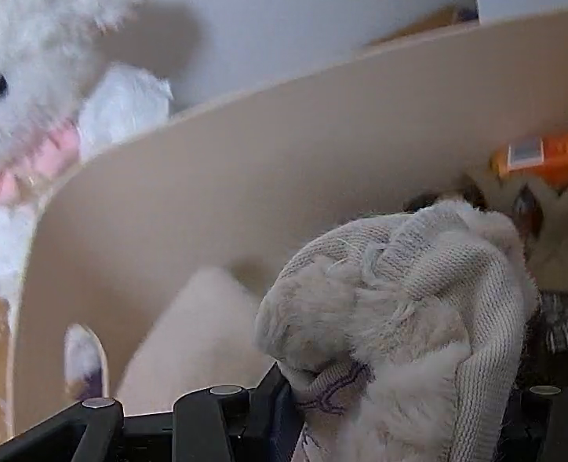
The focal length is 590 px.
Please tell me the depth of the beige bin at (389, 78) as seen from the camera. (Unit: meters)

0.252

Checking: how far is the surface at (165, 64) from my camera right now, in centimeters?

38.7

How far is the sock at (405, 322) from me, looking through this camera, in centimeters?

9.4

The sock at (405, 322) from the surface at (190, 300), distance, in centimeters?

14.9

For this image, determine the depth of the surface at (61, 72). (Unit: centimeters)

24.5

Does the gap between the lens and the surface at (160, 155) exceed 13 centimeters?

yes

